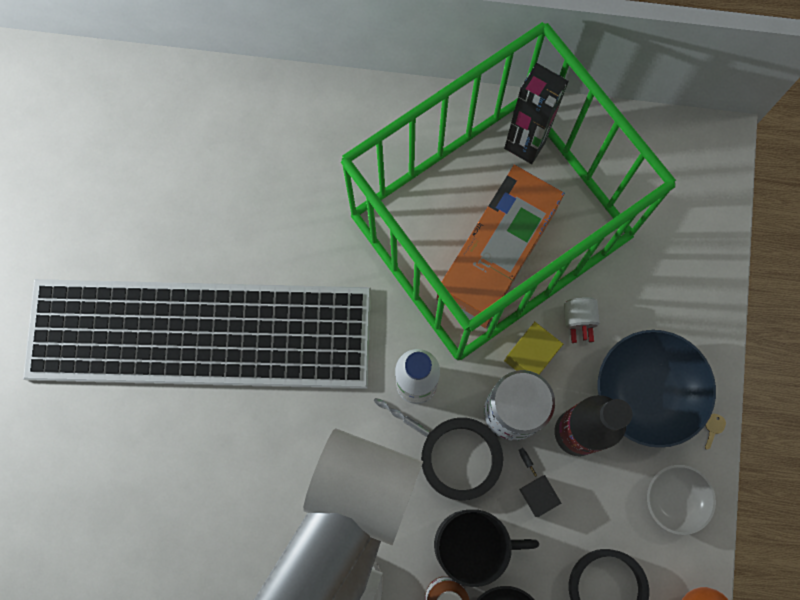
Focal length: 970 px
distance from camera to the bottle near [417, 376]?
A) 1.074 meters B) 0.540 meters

A

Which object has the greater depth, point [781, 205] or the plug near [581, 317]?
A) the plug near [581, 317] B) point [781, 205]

B

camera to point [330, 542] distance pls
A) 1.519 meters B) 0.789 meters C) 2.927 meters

B

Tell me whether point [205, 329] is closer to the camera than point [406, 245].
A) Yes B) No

B

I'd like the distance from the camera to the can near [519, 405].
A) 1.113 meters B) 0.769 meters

A

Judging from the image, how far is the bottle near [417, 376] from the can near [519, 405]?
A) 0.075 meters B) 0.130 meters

B

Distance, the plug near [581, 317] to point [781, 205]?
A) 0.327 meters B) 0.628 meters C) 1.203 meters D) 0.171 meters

C

